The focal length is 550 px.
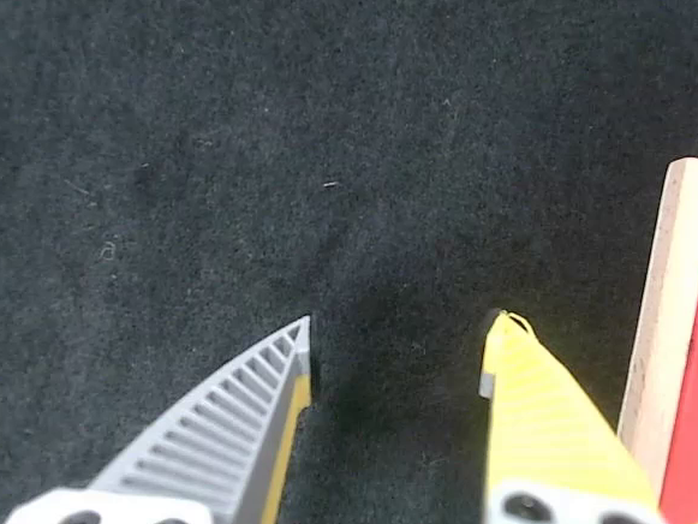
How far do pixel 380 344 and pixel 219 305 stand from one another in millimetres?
45

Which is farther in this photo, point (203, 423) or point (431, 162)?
point (431, 162)

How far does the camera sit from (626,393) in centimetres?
15.2

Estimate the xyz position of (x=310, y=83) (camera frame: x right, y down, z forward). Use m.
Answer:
(-0.011, -0.050, 0.153)

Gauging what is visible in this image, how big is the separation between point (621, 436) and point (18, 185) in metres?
0.178

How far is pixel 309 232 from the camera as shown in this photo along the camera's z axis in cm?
15.1

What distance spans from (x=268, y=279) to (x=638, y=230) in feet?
0.345

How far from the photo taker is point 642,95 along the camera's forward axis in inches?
6.23

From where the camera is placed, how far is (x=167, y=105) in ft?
0.495

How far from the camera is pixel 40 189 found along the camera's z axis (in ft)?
0.486

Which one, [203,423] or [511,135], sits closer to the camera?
[203,423]

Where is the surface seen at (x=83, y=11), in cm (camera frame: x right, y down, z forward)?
(-7.4, -7.0, 15.1)

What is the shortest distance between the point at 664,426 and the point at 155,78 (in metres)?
0.167

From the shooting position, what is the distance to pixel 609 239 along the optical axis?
0.510ft

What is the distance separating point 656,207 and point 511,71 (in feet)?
0.186

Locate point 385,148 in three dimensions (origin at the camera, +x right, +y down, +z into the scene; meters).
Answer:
(0.010, -0.032, 0.153)

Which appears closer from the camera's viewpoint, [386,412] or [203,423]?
[203,423]

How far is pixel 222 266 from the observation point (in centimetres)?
14.9

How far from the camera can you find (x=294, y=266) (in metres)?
0.150

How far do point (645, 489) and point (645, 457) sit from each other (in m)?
0.078

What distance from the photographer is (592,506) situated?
0.073 m
